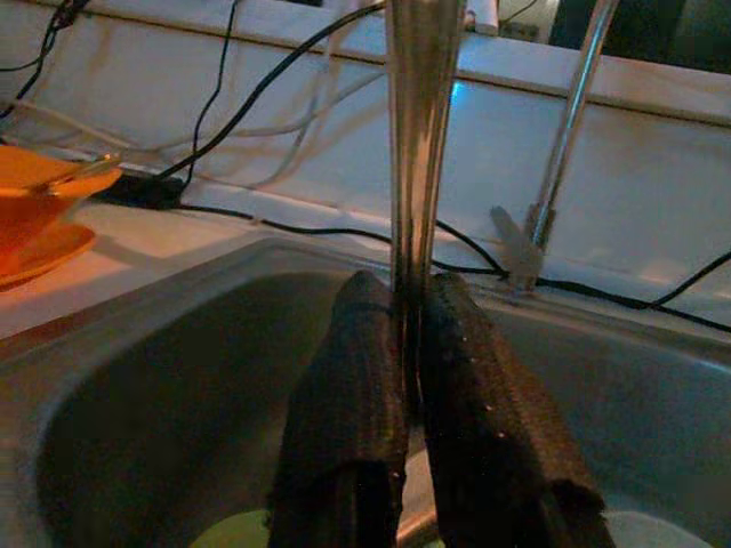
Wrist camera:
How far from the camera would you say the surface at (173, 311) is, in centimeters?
27.8 cm or so.
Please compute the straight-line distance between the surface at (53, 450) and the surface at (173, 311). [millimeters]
Around 121 mm, point to point.
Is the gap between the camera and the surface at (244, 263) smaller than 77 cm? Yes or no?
Yes.
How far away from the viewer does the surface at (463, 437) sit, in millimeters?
61 mm from the camera.
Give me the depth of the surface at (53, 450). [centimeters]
Looks like 16.4 cm.
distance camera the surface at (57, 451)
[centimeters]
It's roughly 16.7 cm from the lens.
